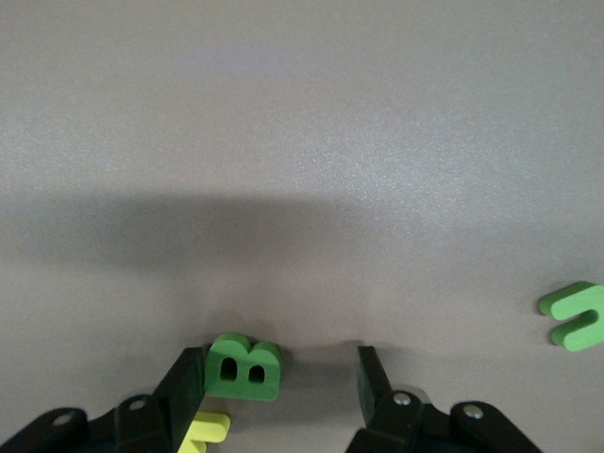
**Question:** Report the point-to-point distance between the point at (479,226) and the yellow letter located at (205,433).
A. 562 millimetres B. 1113 millimetres C. 284 millimetres D. 143 millimetres
**Answer:** D.

**Question:** What's the depth of the yellow letter located at (205,433) in this frame?
A. 152 millimetres B. 1104 millimetres C. 294 millimetres D. 570 millimetres
**Answer:** A.

**Question:** distance from camera to the green letter located at (243,366)?
A. 31 millimetres B. 69 millimetres C. 150 millimetres
**Answer:** C.

**Question:** How far is the point at (569,311) from me, looking through this camera?
A. 699 millimetres B. 147 millimetres C. 1527 millimetres D. 320 millimetres
**Answer:** B.

**Question:** Report the depth value at the point at (560,430).
A. 334 millimetres B. 158 millimetres
**Answer:** B.

